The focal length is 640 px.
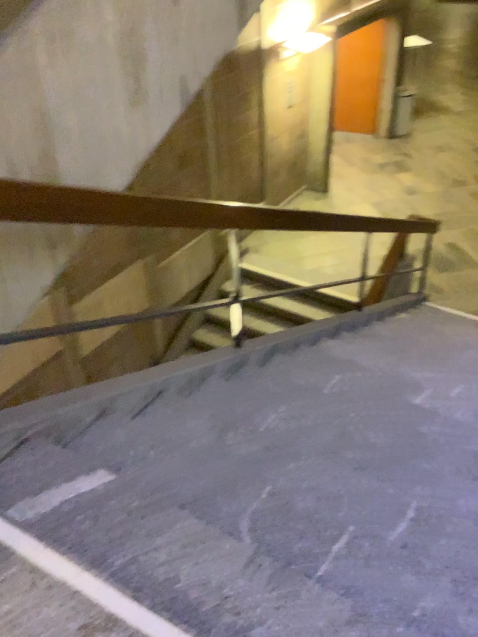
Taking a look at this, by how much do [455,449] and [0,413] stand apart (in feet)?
6.31

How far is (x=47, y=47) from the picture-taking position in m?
1.98

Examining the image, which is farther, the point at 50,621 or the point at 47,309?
the point at 47,309

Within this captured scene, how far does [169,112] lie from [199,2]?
452 mm

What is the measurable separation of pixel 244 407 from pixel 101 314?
0.78 m

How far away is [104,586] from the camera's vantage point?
151cm

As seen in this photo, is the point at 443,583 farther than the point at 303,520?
No

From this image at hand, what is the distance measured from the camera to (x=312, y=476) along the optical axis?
2.33 meters

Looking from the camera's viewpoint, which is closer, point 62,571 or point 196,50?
point 62,571

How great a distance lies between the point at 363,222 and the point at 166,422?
194cm

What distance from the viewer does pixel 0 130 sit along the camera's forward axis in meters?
1.92

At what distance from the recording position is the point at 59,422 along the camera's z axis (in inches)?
87.6

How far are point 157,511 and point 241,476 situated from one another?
1.37 ft

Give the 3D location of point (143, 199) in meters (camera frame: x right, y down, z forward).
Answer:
(-0.35, -0.44, 2.32)

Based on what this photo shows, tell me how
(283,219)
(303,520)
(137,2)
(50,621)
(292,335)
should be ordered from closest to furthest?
1. (50,621)
2. (303,520)
3. (137,2)
4. (283,219)
5. (292,335)

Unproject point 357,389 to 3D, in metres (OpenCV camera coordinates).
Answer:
(0.63, 0.38, 3.40)

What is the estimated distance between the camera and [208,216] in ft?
9.03

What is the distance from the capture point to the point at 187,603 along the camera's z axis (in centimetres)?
162

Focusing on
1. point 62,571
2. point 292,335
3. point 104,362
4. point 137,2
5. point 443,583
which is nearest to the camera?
point 62,571

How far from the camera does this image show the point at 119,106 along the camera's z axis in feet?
7.67

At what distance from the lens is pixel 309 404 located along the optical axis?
3.05 metres

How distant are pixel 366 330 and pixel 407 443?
6.58 ft

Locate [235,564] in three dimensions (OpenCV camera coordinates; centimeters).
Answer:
(-1, 65, 171)
